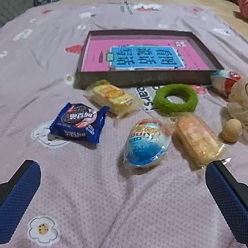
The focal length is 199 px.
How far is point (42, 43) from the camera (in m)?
0.532
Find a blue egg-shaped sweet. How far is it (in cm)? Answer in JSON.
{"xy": [147, 147], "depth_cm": 21.3}
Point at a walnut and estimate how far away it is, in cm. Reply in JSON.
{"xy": [232, 130], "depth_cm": 25.1}
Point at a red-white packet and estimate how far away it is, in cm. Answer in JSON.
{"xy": [222, 80], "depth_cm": 34.3}
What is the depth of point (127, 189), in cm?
20.7
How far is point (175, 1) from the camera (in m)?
1.115
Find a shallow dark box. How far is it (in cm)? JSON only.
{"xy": [147, 79], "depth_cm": 38.4}
